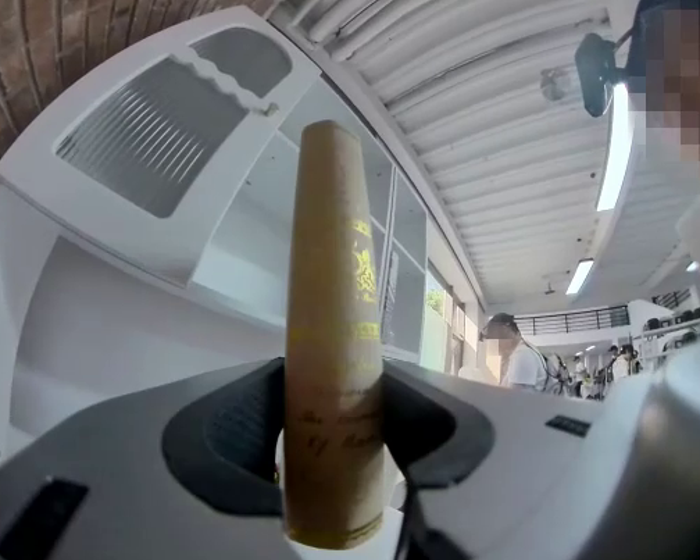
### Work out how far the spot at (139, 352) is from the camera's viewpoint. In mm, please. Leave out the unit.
321

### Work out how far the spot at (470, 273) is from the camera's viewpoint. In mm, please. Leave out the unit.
3144

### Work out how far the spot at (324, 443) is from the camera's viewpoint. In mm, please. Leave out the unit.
73

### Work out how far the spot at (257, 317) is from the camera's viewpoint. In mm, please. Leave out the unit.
281

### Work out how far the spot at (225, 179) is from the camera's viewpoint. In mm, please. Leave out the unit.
236

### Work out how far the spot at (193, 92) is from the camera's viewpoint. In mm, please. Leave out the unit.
197

